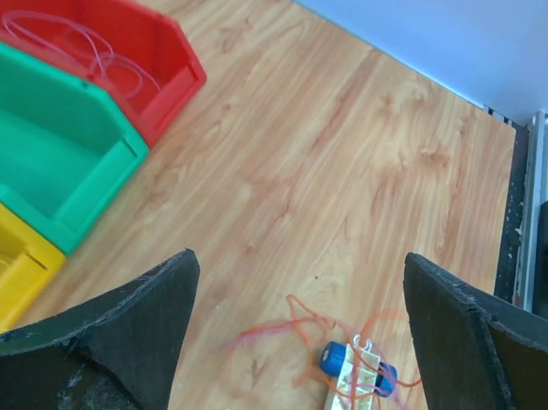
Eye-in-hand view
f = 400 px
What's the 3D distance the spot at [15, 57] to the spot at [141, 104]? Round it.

Approximately 12 centimeters.

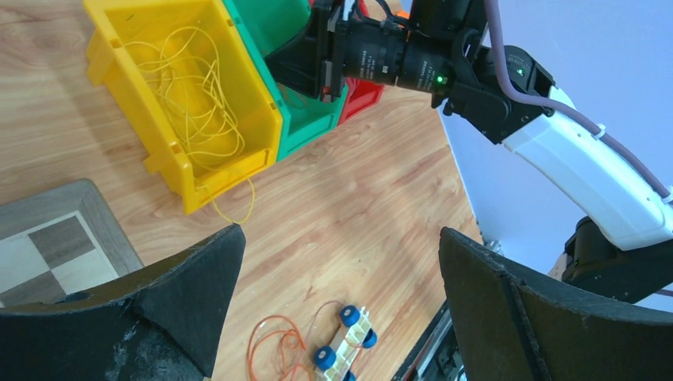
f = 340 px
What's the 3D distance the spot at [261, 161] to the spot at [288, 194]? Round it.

Approximately 8 centimeters.

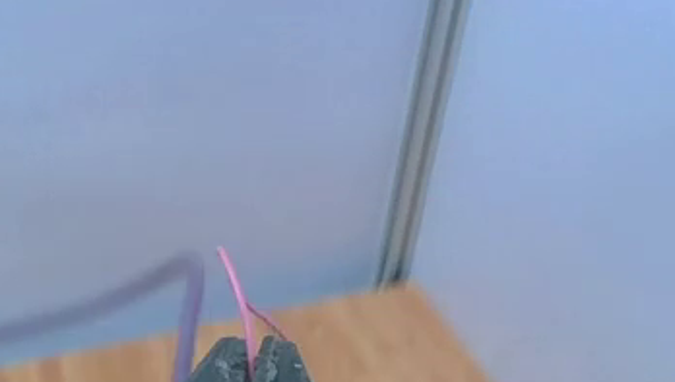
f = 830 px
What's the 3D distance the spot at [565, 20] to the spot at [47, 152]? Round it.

Approximately 49 centimeters.

